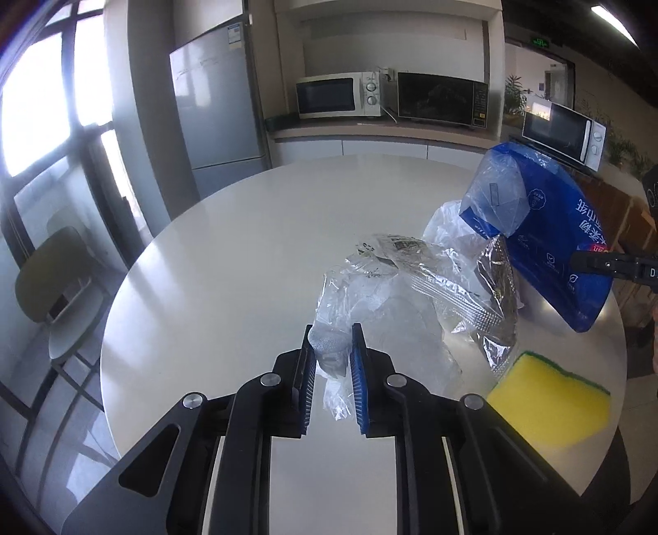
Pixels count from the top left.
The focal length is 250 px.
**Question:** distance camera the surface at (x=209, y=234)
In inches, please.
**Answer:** About 13.9 inches

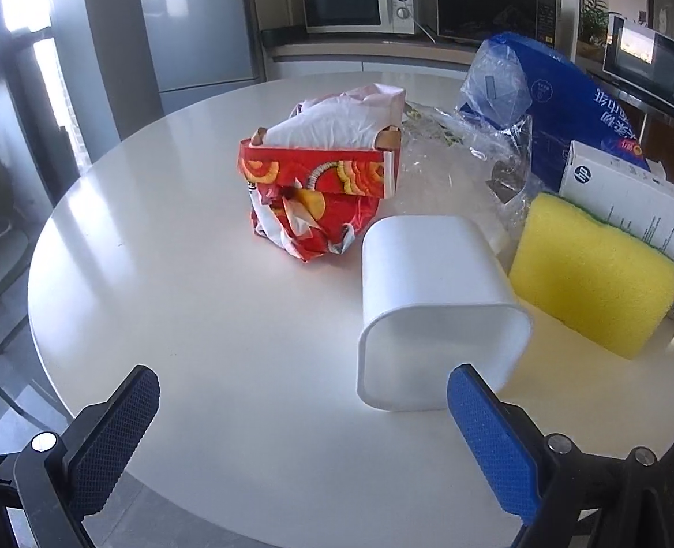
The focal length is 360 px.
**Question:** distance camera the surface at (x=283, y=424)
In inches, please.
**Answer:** About 5.0 inches

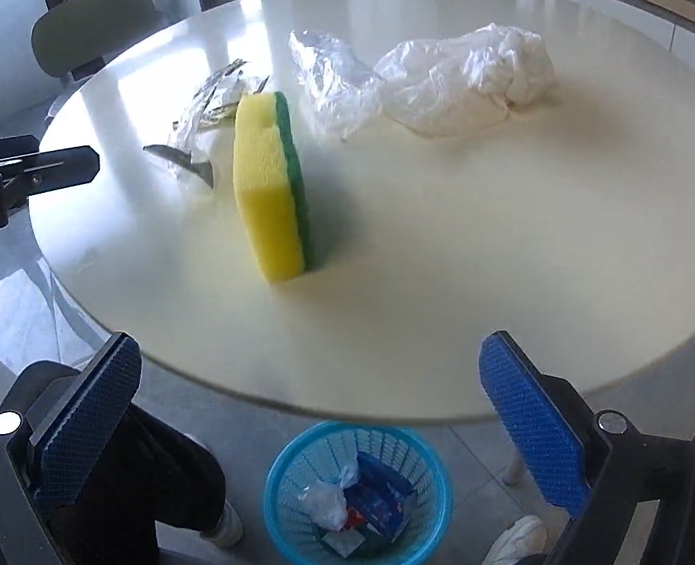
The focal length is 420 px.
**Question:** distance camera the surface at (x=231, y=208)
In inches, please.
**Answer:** About 9.4 inches

